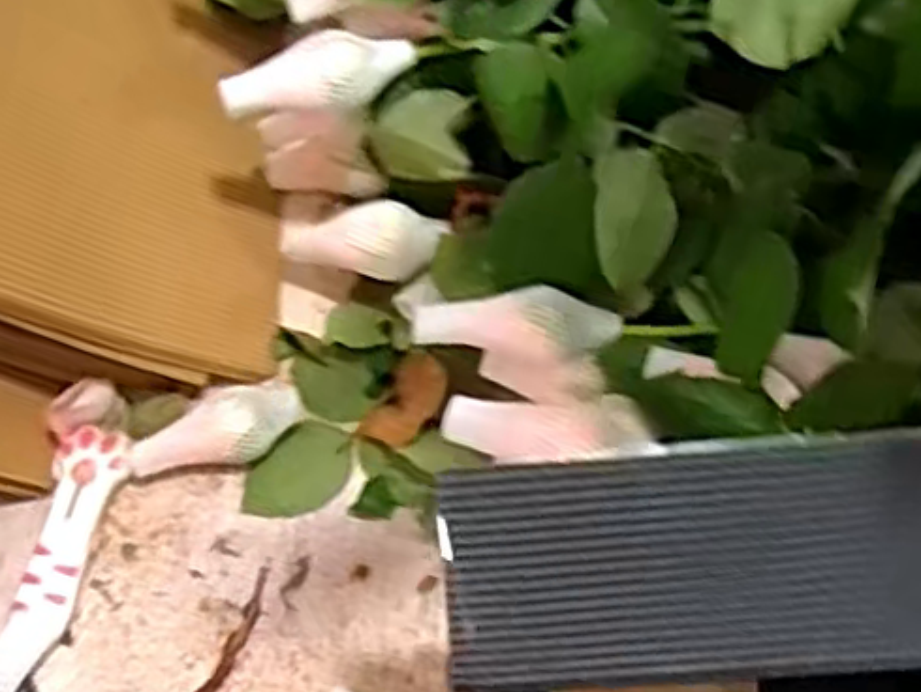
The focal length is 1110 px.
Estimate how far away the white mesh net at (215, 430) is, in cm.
53.3
